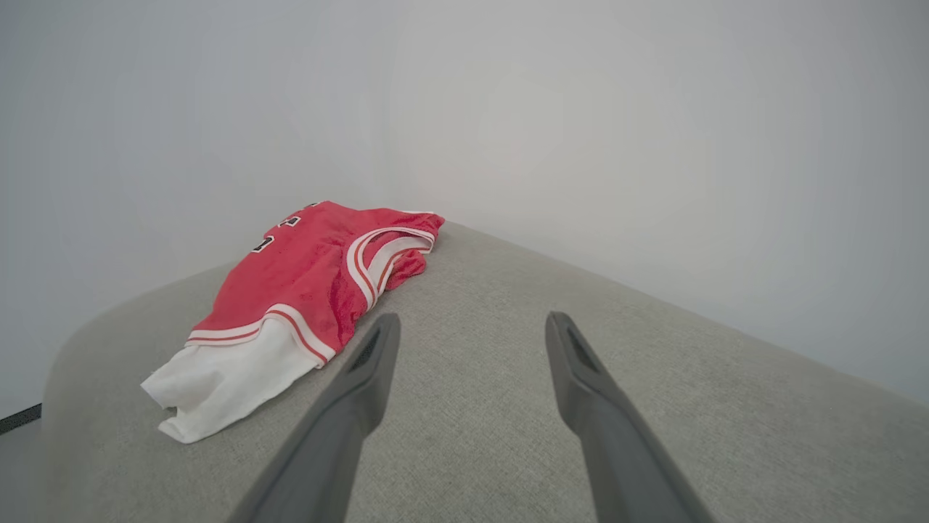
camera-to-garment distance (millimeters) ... 288
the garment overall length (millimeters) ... 293
